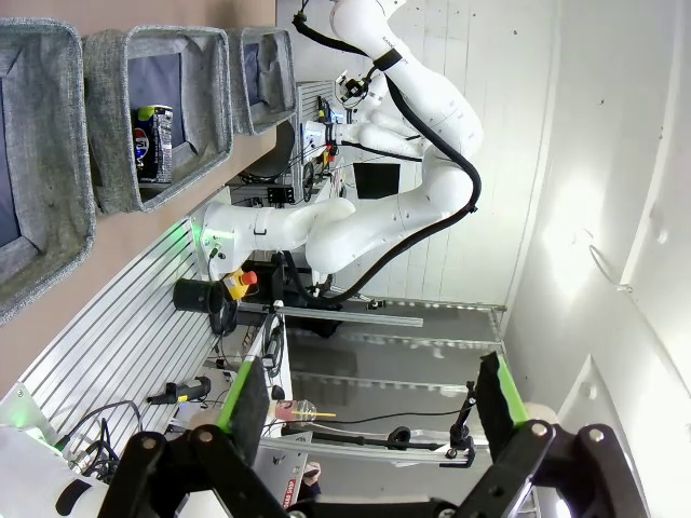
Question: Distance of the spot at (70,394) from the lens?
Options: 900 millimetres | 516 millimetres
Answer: 516 millimetres

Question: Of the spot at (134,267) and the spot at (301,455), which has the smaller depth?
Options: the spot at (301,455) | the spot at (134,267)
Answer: the spot at (134,267)

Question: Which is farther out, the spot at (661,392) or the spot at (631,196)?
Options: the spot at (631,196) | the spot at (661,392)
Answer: the spot at (631,196)

